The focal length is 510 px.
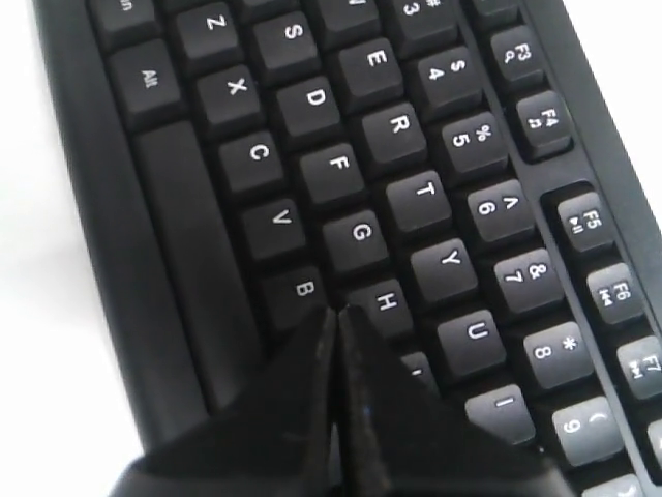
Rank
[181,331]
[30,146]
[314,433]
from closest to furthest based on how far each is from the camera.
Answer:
[314,433]
[181,331]
[30,146]

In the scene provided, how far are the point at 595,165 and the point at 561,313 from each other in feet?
0.132

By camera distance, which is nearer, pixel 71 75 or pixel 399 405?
pixel 399 405

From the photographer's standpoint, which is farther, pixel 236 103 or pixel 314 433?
pixel 236 103

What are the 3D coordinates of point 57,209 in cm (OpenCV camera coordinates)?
(-8.0, -0.5, 15.0)

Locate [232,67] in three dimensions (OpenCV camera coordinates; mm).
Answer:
(-26, -43, 138)

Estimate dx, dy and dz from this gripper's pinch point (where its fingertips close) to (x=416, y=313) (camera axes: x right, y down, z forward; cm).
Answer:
(2.0, -1.2, 1.0)

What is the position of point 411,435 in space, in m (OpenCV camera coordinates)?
(0.010, 0.026, 0.064)

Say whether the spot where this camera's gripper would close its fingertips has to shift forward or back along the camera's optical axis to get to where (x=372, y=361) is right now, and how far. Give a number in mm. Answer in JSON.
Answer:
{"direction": "back", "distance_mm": 32}

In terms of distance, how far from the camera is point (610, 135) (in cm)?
13.7

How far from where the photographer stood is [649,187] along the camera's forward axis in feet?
0.506

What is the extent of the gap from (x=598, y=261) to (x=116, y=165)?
5.05 inches

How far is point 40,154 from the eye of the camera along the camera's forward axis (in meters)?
0.152

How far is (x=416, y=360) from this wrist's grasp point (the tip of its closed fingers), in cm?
2.1

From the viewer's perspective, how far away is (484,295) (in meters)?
0.131

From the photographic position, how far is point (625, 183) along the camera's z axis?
0.135 m

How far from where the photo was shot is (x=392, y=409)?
72 mm

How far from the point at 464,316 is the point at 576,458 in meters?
0.042

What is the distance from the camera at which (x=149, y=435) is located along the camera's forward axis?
0.432 ft

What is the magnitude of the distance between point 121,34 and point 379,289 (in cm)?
9.7

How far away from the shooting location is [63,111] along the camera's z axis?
14.1 cm

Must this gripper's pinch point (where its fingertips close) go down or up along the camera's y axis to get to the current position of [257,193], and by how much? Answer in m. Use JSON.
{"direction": "up", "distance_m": 0.043}

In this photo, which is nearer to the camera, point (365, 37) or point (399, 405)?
point (399, 405)

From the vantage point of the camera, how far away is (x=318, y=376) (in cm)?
8.3

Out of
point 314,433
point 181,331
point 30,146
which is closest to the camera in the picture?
point 314,433

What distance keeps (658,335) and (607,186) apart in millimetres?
40
